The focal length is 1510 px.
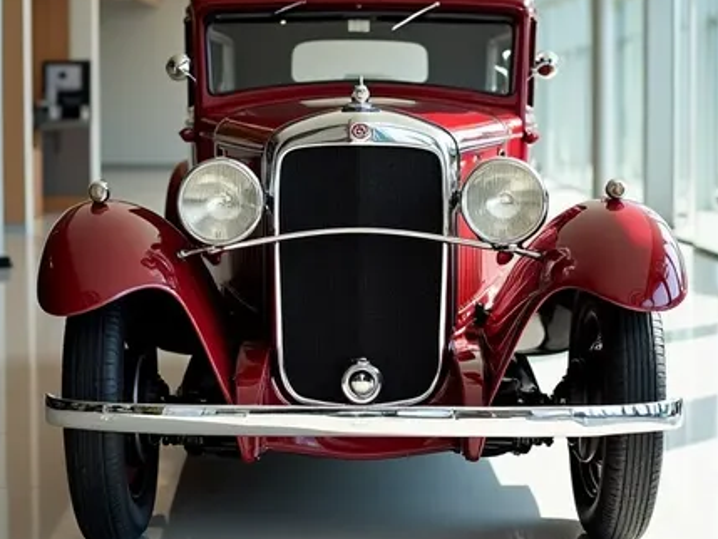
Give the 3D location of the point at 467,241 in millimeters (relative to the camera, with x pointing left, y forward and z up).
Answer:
(-259, 3592, 66)

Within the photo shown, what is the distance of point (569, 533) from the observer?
3854 millimetres

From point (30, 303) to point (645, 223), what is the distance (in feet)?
17.3

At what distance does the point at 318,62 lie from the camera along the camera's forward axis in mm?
4664

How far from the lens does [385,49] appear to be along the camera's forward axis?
468cm

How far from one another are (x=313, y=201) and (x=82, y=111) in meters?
12.3

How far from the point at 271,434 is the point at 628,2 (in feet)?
48.7

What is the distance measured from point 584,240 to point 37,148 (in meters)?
11.6

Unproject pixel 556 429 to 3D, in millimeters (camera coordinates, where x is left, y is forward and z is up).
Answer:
(-435, 3322, -352)

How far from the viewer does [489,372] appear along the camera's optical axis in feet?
11.9

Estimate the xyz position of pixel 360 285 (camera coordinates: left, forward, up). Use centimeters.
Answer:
(0, 363, -4)

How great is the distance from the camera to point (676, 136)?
1250 centimetres

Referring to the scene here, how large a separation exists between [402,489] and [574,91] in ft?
53.4

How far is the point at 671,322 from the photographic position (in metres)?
7.52

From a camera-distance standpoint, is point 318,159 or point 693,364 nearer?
point 318,159

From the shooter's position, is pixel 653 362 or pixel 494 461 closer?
pixel 653 362

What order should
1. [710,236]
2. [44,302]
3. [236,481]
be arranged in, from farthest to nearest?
1. [710,236]
2. [236,481]
3. [44,302]

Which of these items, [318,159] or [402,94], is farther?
[402,94]

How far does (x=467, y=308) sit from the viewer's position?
4.07 meters

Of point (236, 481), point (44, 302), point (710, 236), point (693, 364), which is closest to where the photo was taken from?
point (44, 302)

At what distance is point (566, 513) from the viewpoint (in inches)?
159

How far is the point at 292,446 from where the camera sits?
3.57 meters

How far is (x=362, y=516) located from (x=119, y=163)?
2402cm
